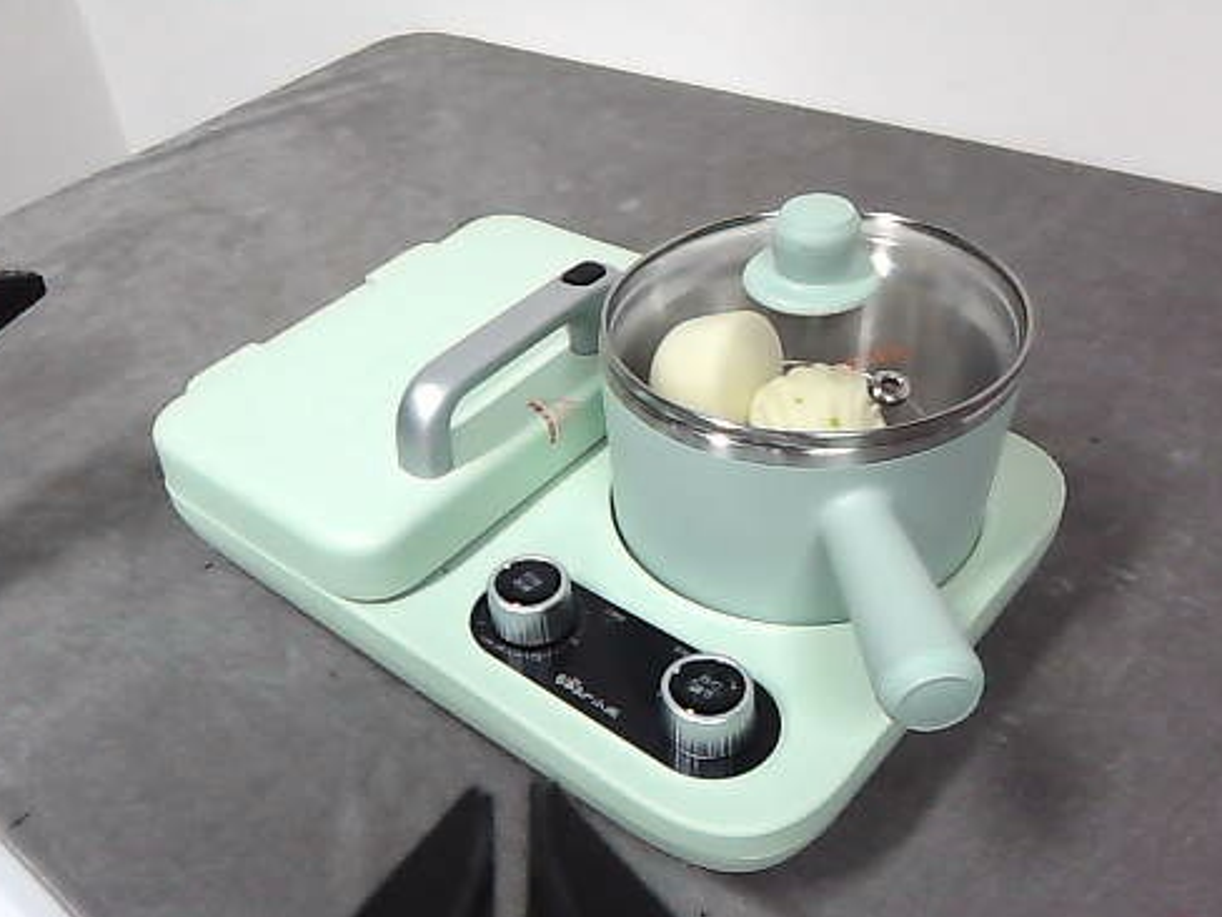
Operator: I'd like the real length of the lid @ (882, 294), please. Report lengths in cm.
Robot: That's around 15.5 cm.
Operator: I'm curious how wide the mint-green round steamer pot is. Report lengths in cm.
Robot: Around 14.3 cm across.
